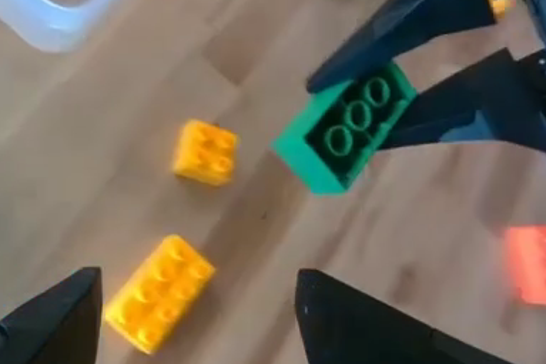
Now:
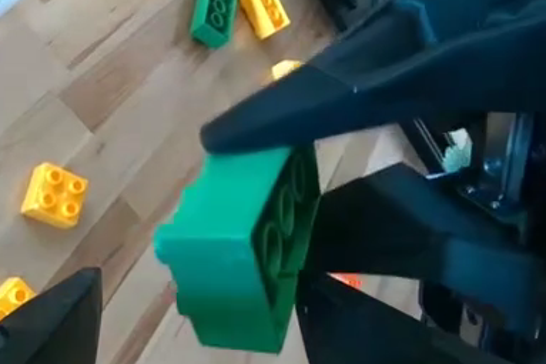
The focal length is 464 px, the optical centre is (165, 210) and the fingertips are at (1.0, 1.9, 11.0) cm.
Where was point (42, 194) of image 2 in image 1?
[193, 153]
